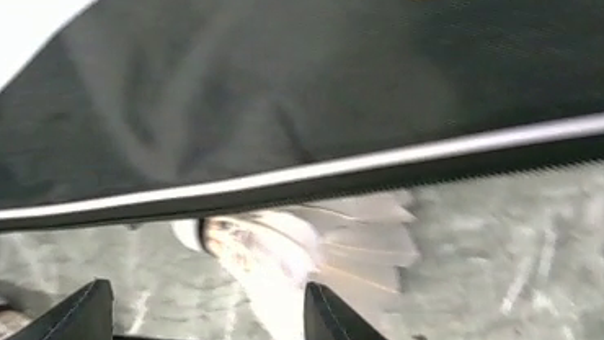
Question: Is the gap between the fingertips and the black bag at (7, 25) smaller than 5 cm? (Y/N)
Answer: N

